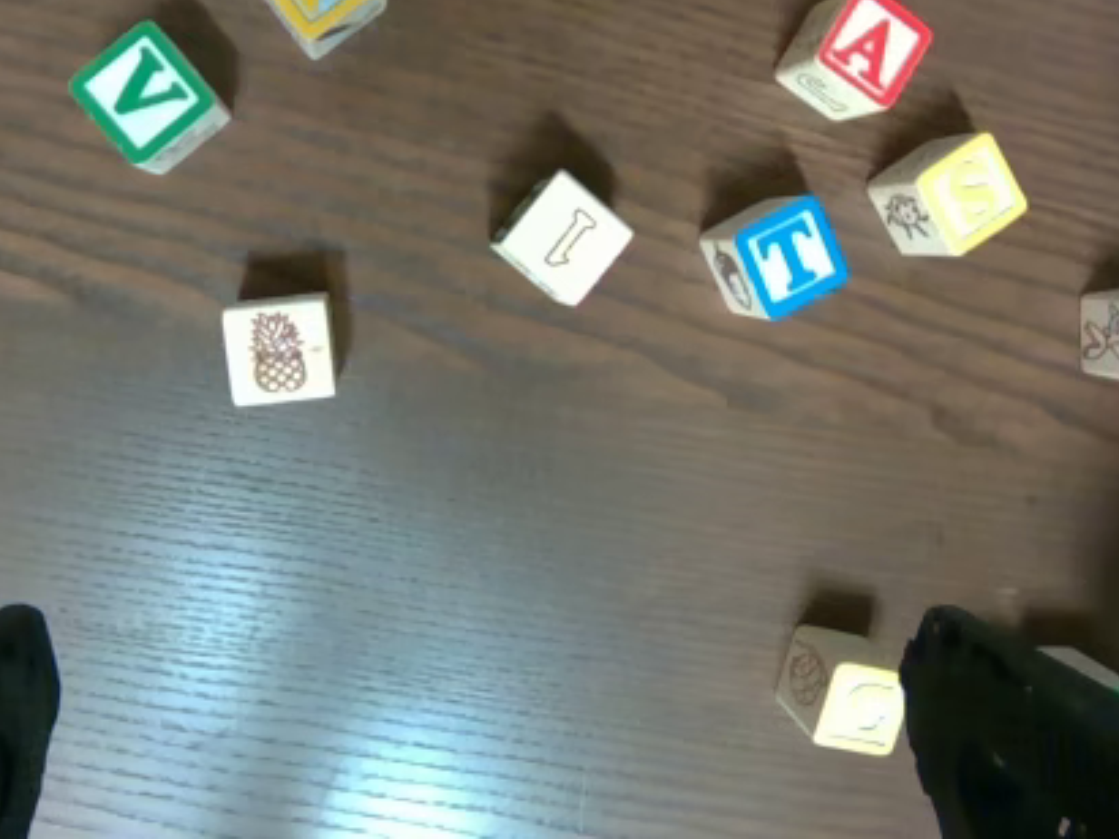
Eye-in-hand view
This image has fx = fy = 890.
1. In the image, to move the pineapple block at 276,330 to the yellow block at 970,189, is the direction down or up?
up
2. Looking at this image, is the pineapple block at 276,330 too wide for a gripper whose fingers open to 0.017 m?
yes
3. Versus the yellow block at 970,189, is the pineapple block at 276,330 further right or further left in the image?
left
4. From this view, does the yellow block at 970,189 appear wider than 0.04 m?
no
